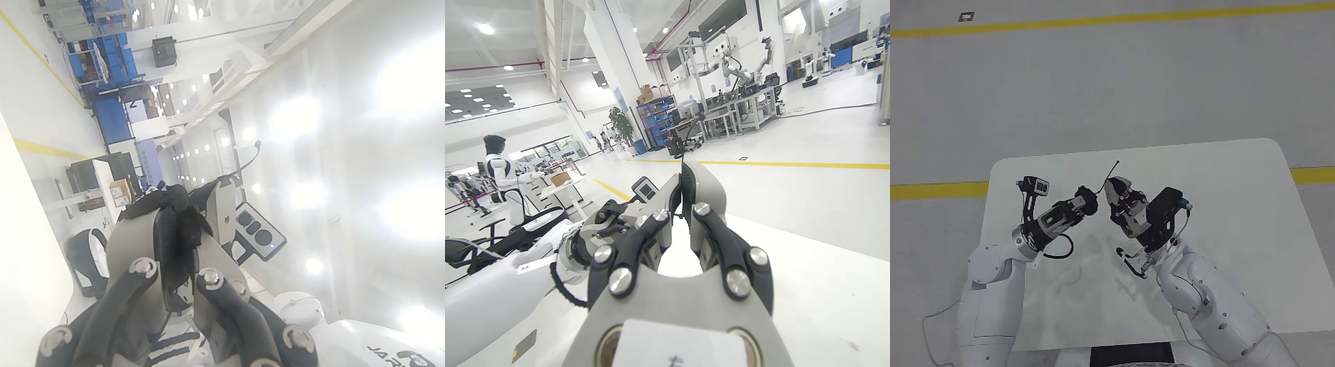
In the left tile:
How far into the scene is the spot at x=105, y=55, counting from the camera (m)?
Approx. 5.77 meters

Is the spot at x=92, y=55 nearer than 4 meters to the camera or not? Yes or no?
No

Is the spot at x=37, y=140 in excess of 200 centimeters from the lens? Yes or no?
Yes

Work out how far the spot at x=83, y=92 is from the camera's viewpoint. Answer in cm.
Approx. 585 centimeters

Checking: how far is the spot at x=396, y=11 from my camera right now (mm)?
Approx. 5268 millimeters

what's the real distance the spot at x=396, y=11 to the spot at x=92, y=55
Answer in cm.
Approx. 597 centimeters

